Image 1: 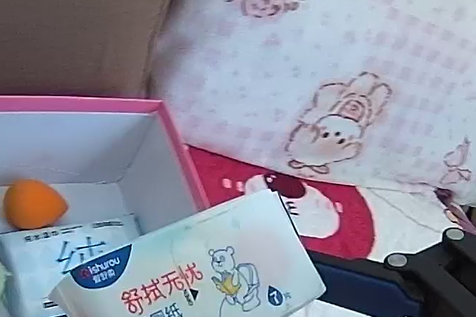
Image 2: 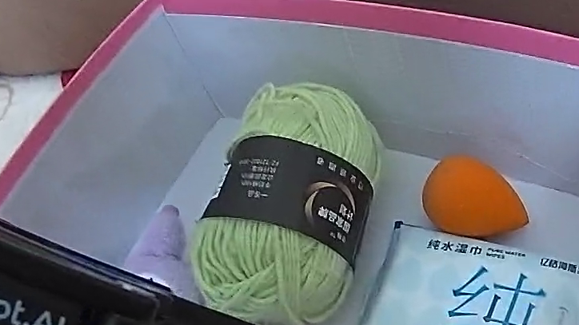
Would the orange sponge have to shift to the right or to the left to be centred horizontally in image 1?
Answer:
right
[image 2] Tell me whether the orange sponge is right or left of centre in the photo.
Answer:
right
